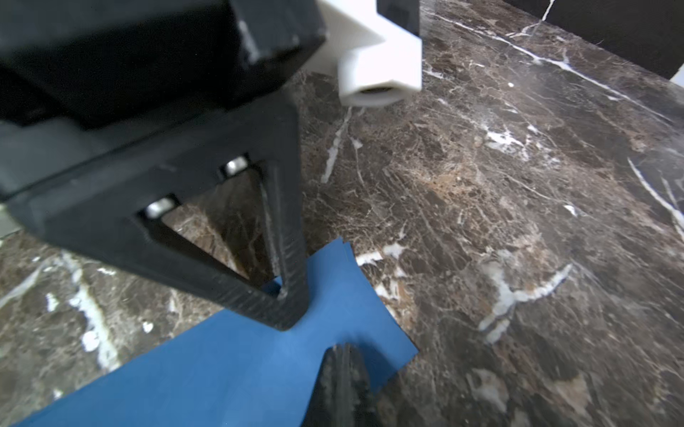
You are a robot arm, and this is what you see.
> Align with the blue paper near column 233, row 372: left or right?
Pretty sure it's left.
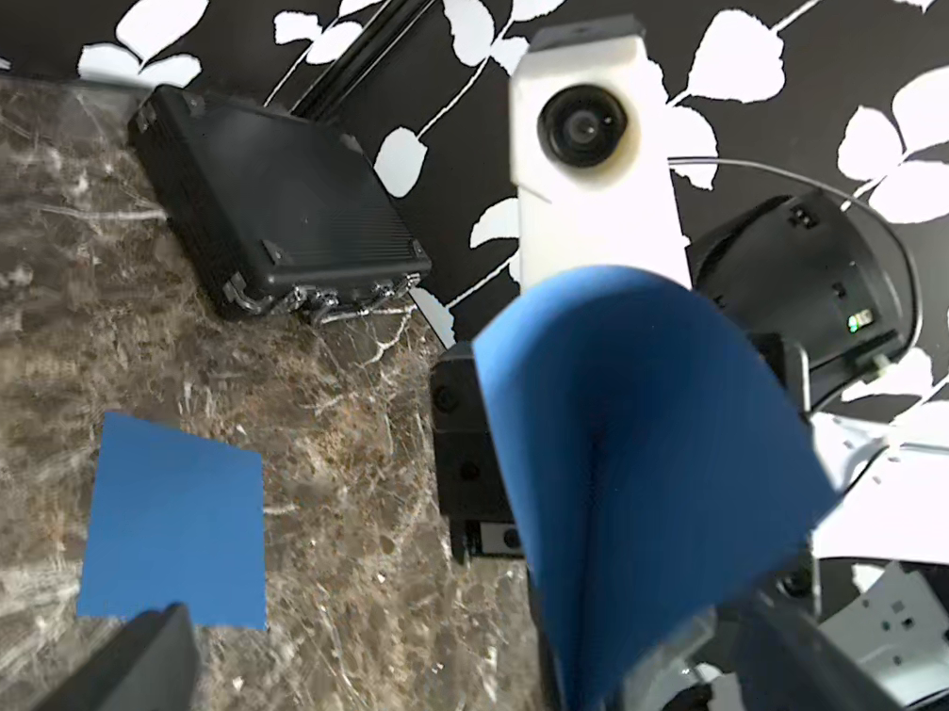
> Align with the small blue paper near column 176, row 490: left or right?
Pretty sure it's left.
